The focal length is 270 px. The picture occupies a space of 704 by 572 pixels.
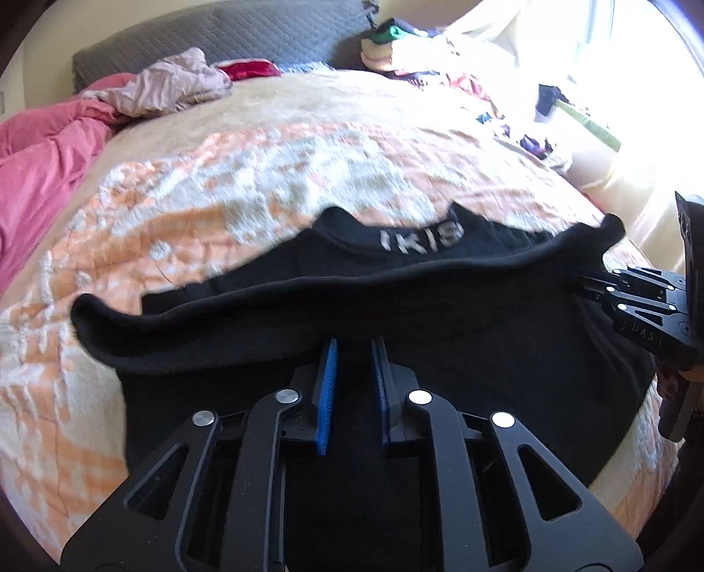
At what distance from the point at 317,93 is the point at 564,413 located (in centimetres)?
93.4

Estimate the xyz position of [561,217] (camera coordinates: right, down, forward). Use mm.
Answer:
(319, -95, 313)

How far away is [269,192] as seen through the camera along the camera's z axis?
250mm

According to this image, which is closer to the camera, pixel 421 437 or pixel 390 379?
pixel 421 437

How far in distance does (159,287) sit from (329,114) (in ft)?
1.711

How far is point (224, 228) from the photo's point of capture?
21.7 cm

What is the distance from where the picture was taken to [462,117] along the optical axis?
2.229ft

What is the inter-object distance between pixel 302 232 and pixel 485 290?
0.422 feet

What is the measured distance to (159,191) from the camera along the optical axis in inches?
9.65

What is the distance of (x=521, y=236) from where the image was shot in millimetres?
243

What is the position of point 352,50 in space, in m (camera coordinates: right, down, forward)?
(0.007, -1.553, 1.347)

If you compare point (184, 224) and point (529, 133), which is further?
point (529, 133)

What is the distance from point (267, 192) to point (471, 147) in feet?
1.403

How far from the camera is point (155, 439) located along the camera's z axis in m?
0.088

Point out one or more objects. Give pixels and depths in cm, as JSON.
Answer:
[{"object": "black sweater", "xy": [440, 317], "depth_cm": 14.6}]

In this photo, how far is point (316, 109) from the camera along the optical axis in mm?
552

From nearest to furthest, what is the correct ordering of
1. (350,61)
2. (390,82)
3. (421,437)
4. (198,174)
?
1. (421,437)
2. (198,174)
3. (390,82)
4. (350,61)

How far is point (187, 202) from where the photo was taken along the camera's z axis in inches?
9.26
